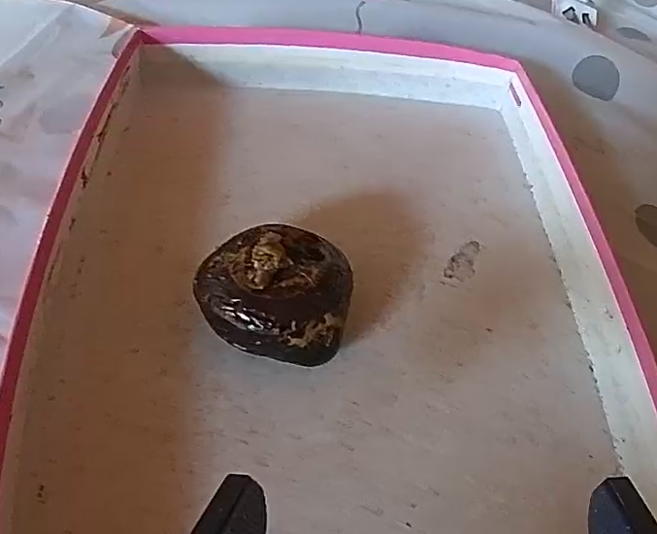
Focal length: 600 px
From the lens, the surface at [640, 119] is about 31 centimetres away.
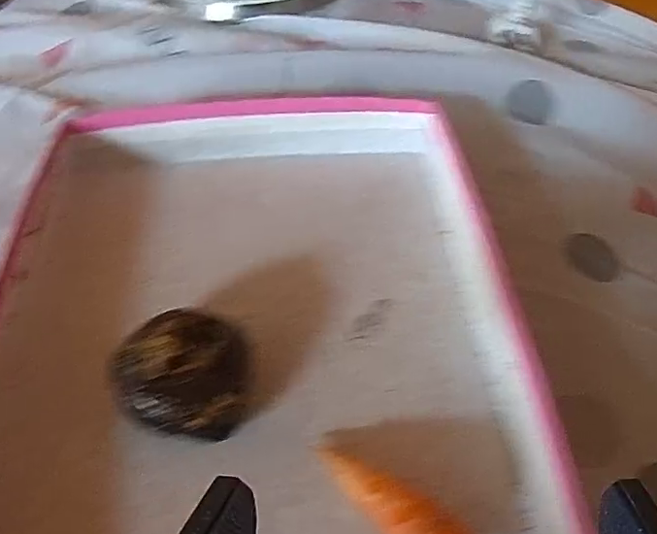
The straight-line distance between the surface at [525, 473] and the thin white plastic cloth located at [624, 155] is 22 centimetres.
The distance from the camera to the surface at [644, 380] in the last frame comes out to 22 centimetres.
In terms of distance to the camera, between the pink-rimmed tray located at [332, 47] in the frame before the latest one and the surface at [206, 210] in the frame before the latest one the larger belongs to the pink-rimmed tray located at [332, 47] in the frame before the latest one.
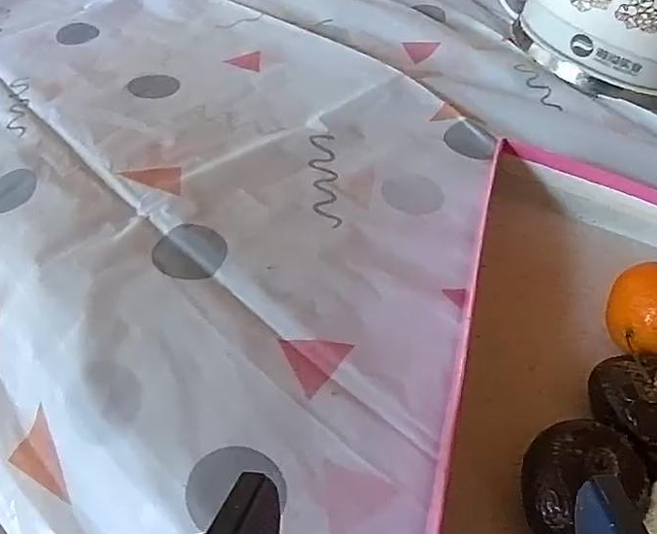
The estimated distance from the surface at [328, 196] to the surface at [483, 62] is 19 centimetres.
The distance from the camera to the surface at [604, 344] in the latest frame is 23 centimetres.
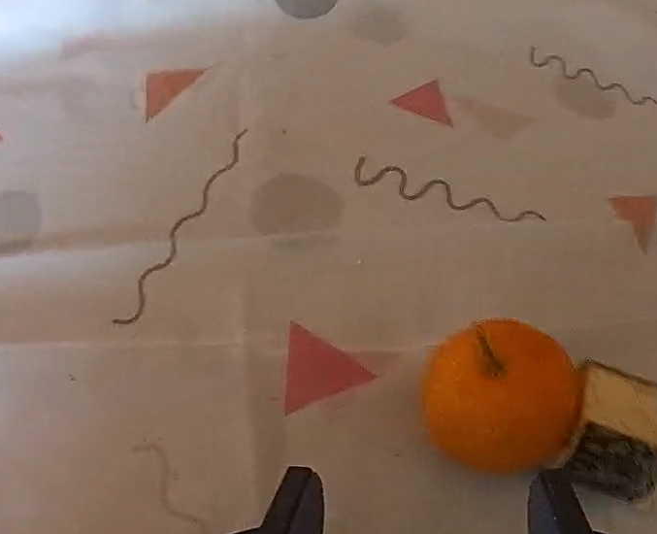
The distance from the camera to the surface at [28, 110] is 22 centimetres.
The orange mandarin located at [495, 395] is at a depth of 13 centimetres.
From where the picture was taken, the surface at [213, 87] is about 23 centimetres away.
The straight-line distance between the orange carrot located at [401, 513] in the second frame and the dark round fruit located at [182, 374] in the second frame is 8 centimetres.
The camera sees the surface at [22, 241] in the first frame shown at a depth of 21 centimetres.
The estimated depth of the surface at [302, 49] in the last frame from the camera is 25 centimetres.
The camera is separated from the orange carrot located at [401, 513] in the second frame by 16 centimetres.
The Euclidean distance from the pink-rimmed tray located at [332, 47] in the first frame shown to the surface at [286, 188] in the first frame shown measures 8 centimetres.
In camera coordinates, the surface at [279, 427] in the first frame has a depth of 17 centimetres.
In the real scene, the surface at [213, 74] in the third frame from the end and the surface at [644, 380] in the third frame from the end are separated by 28 centimetres, point to point.
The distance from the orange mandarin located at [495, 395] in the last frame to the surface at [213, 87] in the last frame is 17 centimetres.
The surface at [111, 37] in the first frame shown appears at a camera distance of 30 centimetres.
